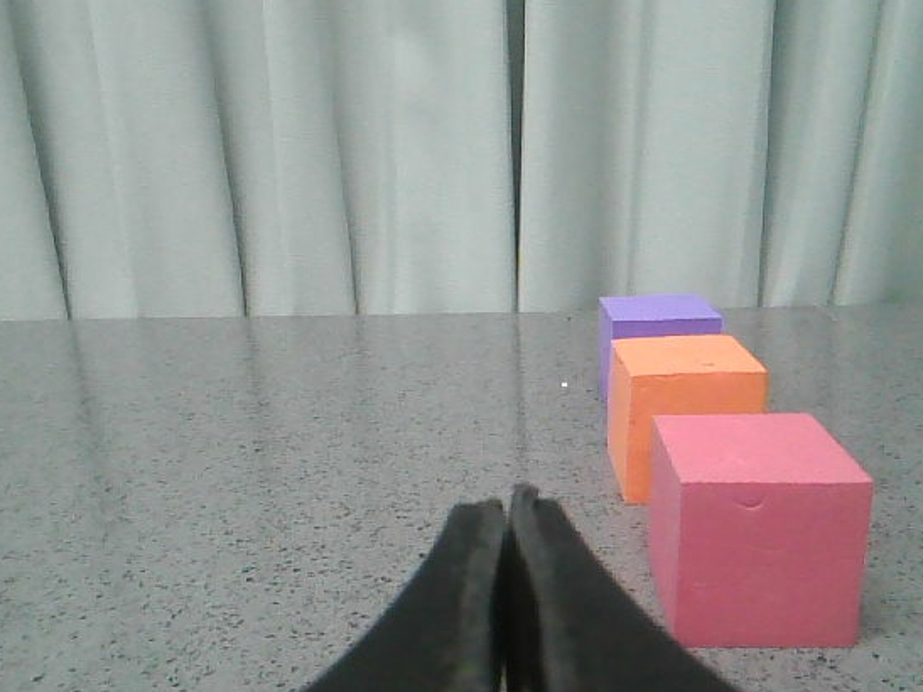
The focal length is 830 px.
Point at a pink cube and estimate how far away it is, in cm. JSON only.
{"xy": [760, 503], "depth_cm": 26.0}
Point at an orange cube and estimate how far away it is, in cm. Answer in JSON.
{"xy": [684, 375], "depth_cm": 36.0}
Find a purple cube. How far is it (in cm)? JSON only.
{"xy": [631, 316], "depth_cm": 46.7}
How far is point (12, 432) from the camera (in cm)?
48.3
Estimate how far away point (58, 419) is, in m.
0.50
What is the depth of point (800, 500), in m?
0.26
